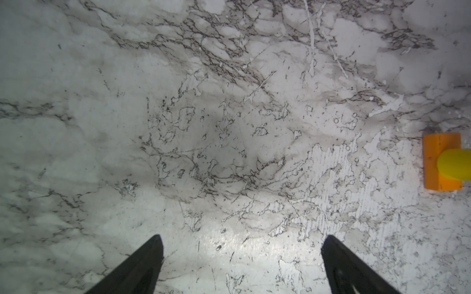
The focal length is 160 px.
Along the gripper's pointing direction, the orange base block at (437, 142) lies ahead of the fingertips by 3.8 in.
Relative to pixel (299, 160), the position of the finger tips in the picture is lower.
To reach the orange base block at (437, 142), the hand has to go right.
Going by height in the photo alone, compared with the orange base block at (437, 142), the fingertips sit lower.
